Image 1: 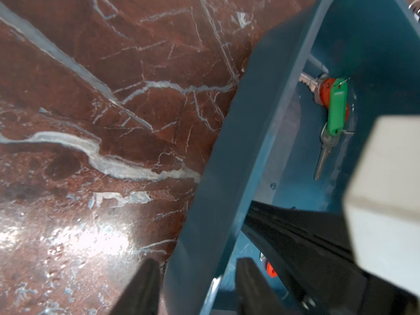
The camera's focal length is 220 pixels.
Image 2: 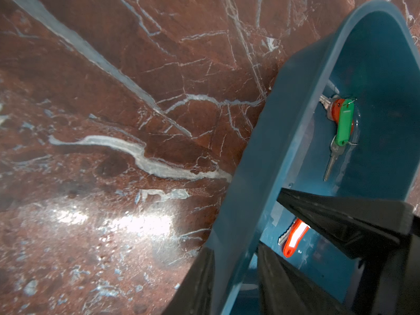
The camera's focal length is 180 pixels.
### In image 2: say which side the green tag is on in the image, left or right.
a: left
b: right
b

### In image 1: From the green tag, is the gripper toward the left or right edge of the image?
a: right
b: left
b

